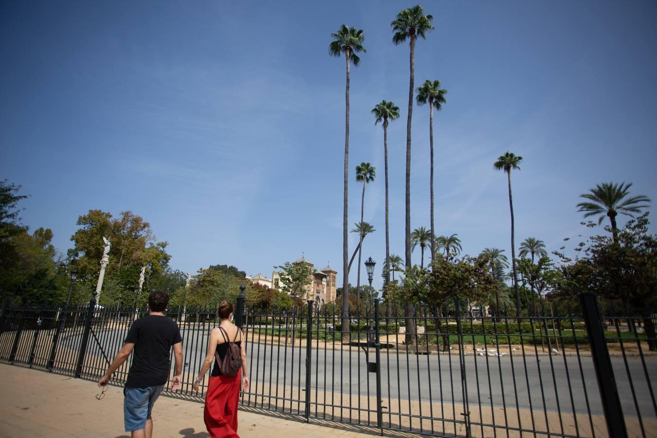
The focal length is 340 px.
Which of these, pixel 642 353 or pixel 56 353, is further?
pixel 56 353

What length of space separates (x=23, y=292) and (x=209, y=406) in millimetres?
33364

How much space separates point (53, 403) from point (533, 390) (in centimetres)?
1230

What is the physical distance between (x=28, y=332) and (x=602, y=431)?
15895 mm

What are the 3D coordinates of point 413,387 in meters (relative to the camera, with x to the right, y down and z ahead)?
(2.58, 5.11, 10.21)

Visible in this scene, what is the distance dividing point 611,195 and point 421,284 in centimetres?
1760

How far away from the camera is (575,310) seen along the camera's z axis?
36.4m

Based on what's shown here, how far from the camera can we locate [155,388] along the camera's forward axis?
4.11 m

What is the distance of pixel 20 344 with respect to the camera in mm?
12078

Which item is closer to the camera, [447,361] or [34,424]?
[34,424]

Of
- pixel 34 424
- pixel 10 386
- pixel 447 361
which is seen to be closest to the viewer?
pixel 34 424

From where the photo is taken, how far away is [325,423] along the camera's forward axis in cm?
619

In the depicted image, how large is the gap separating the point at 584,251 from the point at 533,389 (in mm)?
17591

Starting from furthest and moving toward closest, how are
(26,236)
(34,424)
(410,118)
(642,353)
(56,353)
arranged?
(26,236)
(410,118)
(56,353)
(34,424)
(642,353)

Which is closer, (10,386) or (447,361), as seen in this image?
(10,386)

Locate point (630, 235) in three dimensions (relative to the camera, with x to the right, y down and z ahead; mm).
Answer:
(19053, 1029, 21219)

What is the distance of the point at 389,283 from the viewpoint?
25.5m

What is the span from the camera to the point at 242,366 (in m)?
4.85

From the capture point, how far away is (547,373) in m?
13.0

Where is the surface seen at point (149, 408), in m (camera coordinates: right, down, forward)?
(-2.20, 2.33, 4.14)

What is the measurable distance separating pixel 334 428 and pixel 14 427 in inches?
207

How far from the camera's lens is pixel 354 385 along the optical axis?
10336 mm

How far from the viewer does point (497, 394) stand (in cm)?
930
